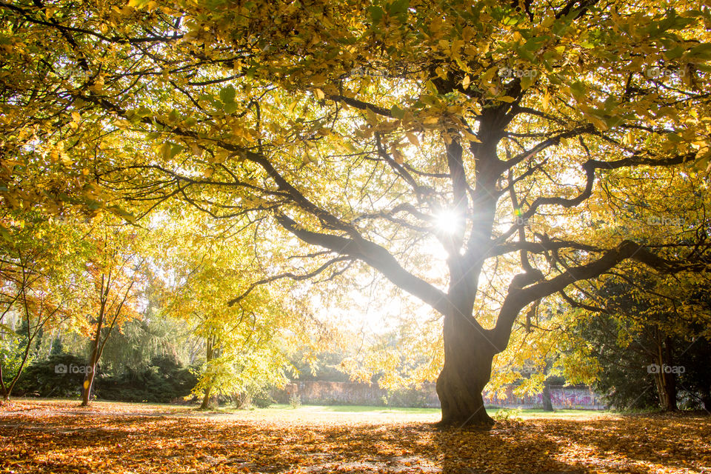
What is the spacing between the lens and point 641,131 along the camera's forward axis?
6914 millimetres

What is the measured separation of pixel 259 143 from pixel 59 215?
3534mm

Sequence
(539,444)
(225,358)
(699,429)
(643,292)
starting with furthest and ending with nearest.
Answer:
(225,358), (643,292), (699,429), (539,444)

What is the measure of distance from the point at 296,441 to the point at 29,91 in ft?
18.7

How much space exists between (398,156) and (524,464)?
3.67m

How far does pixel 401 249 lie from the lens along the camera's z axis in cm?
1044

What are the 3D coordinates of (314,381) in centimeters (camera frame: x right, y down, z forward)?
(-318, 1116, 3003)

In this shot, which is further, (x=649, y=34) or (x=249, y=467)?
(x=249, y=467)

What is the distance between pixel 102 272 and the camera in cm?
1386

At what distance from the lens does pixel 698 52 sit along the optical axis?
2.09m

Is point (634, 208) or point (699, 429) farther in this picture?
point (634, 208)

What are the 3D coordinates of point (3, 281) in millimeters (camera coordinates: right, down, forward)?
(-13119, 1642, 14445)

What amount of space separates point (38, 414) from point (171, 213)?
20.2ft

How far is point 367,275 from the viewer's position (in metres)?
10.7

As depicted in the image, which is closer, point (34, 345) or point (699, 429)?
point (699, 429)

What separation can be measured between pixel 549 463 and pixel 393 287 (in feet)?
22.3

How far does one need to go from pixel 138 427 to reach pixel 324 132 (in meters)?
7.70

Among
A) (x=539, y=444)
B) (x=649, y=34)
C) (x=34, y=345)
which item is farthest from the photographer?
(x=34, y=345)

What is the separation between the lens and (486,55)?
235 cm

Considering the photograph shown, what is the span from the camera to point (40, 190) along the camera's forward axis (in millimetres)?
2967

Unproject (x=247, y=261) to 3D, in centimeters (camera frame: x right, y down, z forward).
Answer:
(-326, 73, 1173)

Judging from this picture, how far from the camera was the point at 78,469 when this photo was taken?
148 inches

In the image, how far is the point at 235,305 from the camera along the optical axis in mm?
9711
